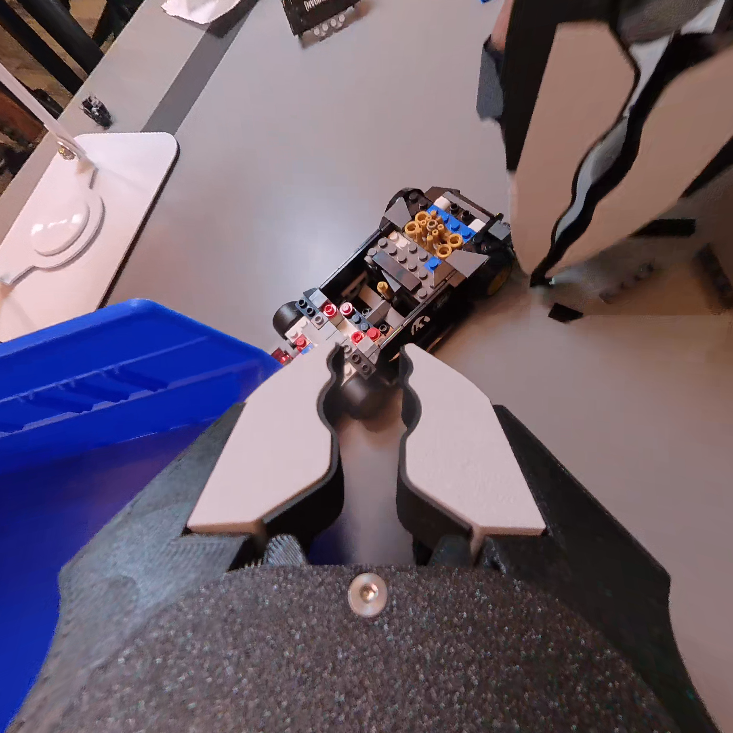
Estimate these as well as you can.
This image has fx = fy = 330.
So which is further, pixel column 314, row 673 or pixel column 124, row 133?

pixel column 124, row 133

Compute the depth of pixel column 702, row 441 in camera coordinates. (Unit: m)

0.140

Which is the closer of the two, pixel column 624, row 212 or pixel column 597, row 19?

pixel column 597, row 19

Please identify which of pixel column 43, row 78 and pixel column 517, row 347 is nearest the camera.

pixel column 517, row 347

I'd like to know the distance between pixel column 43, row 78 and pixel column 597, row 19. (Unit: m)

3.109

